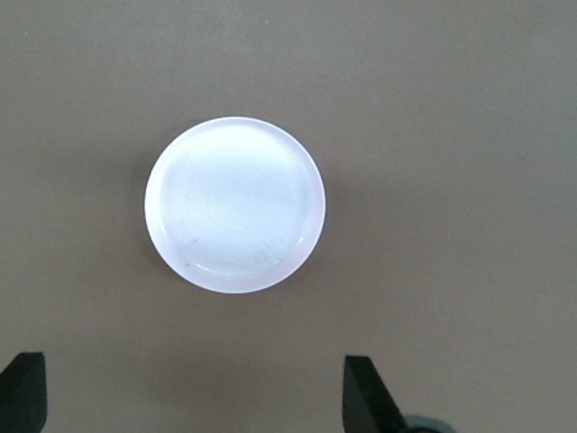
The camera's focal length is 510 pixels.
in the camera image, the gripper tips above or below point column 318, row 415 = above
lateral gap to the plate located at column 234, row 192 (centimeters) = 1.5 right
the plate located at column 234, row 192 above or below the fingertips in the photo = above
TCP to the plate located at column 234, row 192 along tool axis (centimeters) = 36.6
